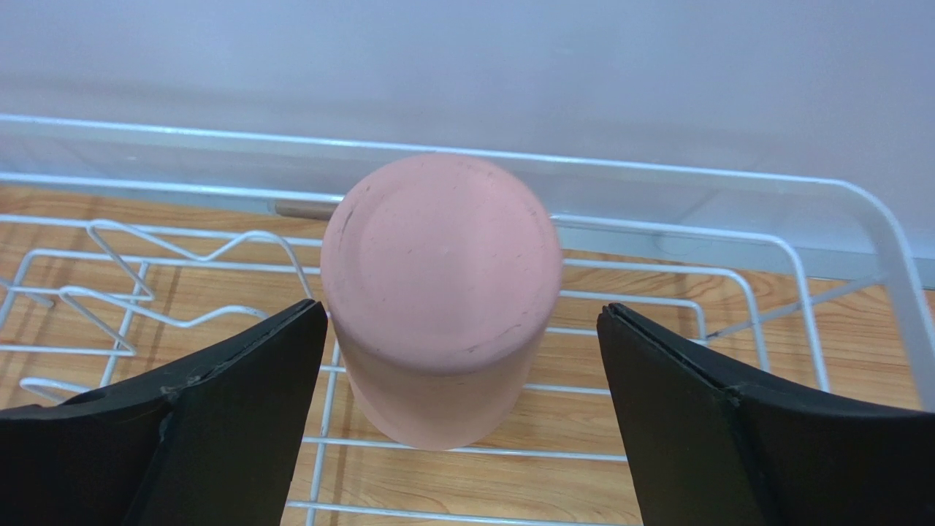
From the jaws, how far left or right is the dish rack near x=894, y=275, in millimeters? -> Right by 153 mm
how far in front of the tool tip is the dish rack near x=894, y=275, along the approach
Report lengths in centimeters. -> Roughly 1.9 cm
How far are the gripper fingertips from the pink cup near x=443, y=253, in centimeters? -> Roughly 3.9 cm
